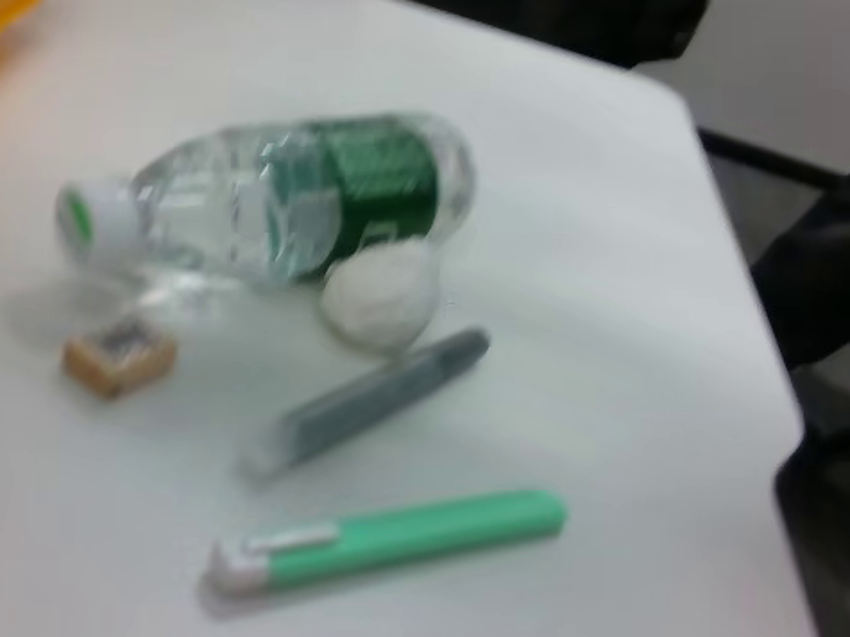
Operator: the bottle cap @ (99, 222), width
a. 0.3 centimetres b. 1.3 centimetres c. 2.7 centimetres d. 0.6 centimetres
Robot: c. 2.7 centimetres
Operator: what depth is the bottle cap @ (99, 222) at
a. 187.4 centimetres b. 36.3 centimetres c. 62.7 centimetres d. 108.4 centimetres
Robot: b. 36.3 centimetres
